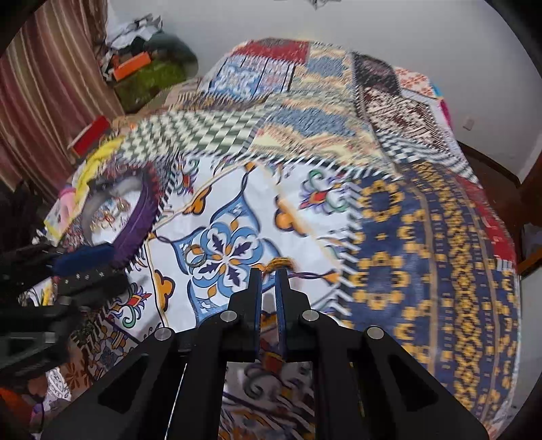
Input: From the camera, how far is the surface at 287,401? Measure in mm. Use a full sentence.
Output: Along the camera's viewing axis, the surface at 287,401 is 86 millimetres out.
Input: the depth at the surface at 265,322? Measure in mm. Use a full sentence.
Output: The range from the camera to the surface at 265,322 is 134 millimetres.
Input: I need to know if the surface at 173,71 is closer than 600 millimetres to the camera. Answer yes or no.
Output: no
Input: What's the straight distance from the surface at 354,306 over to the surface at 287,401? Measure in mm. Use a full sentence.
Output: The straight-line distance between the surface at 354,306 and the surface at 287,401 is 73 millimetres.
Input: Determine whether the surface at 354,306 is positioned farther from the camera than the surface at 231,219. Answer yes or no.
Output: no
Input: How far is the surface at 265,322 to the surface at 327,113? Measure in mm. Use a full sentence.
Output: The direct distance between the surface at 265,322 and the surface at 327,113 works out to 314 millimetres.
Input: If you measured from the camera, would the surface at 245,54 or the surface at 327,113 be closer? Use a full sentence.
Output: Of the surface at 245,54 and the surface at 327,113, nearest the camera position is the surface at 327,113.
